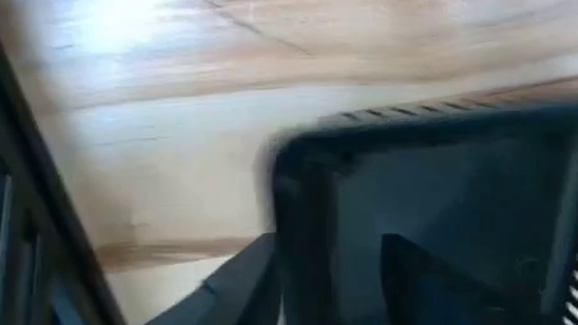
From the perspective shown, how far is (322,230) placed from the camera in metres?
0.159

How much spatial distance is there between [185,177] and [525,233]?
0.440ft

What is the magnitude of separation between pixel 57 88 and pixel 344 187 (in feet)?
0.339

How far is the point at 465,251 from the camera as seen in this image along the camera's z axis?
0.531 ft

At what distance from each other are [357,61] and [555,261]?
0.394 ft

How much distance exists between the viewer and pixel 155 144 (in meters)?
0.148

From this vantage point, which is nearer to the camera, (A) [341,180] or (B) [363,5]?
(B) [363,5]

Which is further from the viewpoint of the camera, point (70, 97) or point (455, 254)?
point (455, 254)

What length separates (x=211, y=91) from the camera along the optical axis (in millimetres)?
142

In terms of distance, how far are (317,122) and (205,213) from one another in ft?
0.184

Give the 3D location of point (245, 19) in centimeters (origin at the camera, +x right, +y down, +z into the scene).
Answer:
(-1.4, -4.4, 13.1)

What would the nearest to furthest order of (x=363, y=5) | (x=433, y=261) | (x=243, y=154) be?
(x=433, y=261) → (x=363, y=5) → (x=243, y=154)

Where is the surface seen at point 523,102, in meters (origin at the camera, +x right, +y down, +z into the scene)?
(0.082, -0.021, 0.142)

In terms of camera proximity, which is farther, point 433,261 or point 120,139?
point 120,139

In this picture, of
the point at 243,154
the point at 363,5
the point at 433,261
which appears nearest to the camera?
the point at 433,261

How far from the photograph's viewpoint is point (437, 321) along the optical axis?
71 mm

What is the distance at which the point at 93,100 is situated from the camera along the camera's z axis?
14.0cm

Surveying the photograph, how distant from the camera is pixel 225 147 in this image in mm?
149

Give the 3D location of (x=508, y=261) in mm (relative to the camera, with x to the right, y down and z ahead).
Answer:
(91, 41, 165)

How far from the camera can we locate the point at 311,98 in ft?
0.464

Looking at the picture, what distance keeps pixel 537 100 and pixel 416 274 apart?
3.87 inches

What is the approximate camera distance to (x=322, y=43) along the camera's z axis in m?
0.134

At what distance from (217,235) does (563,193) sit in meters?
0.133
